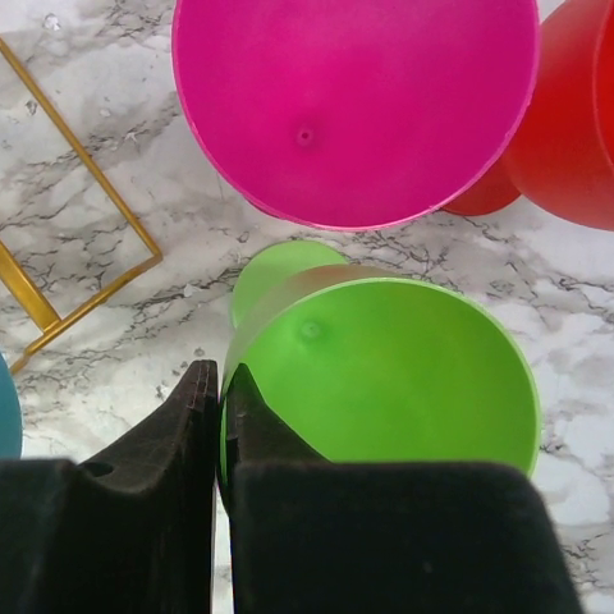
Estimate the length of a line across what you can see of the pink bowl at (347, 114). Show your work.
True span ~ 7.9 cm
Edges: (186, 115), (521, 115)
Span in the image = 521 - 186 = 335 px
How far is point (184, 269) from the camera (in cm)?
29.0
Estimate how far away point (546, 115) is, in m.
0.137
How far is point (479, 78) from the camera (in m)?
0.131
